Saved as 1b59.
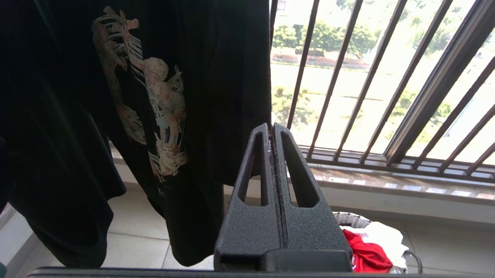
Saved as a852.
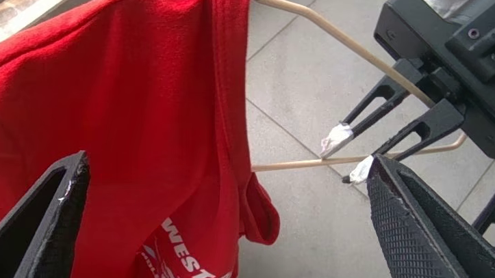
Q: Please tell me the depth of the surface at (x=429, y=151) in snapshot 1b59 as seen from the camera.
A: 113.8 centimetres
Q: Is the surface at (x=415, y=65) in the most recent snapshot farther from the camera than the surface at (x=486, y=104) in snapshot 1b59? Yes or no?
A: no
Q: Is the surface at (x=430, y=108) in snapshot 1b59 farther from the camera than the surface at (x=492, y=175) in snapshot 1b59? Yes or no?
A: no
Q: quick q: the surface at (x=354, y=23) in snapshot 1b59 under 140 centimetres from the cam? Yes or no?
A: yes
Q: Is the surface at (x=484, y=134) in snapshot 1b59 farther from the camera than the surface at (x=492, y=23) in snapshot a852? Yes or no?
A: yes
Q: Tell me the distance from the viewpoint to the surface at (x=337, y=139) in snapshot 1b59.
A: 118.9 centimetres
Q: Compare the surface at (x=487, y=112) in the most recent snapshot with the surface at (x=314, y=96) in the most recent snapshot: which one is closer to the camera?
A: the surface at (x=487, y=112) in the most recent snapshot
